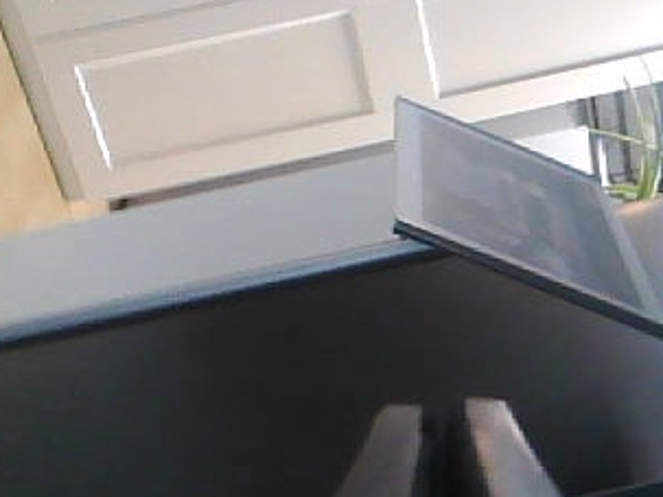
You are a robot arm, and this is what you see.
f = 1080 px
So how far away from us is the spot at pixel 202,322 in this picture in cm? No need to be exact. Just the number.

123

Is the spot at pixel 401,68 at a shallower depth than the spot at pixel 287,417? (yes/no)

No

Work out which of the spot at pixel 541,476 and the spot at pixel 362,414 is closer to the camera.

spot at pixel 541,476

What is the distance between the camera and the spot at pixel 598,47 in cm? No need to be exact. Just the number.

289

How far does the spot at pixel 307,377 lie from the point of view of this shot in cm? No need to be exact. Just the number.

107

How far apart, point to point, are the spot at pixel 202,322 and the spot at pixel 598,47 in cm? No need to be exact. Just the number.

198

